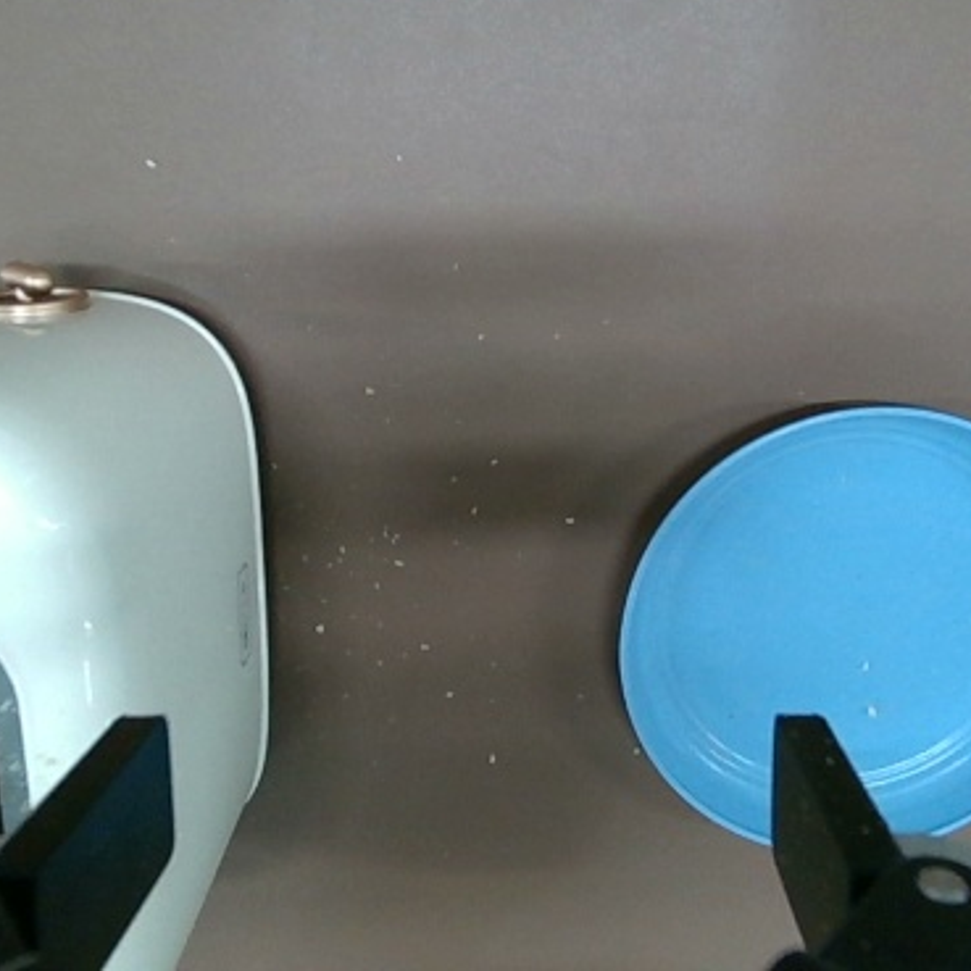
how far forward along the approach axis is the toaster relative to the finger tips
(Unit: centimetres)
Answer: 9 cm along the approach axis.
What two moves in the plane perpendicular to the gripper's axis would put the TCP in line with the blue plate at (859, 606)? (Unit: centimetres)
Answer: It's 14 cm right and 7 cm down.
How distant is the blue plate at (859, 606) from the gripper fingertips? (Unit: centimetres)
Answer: I'd put it at 30 cm.
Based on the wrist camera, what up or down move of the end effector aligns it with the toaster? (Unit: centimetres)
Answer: Shift 2 cm up to line up.
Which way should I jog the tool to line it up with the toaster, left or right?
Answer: Left for the toaster.
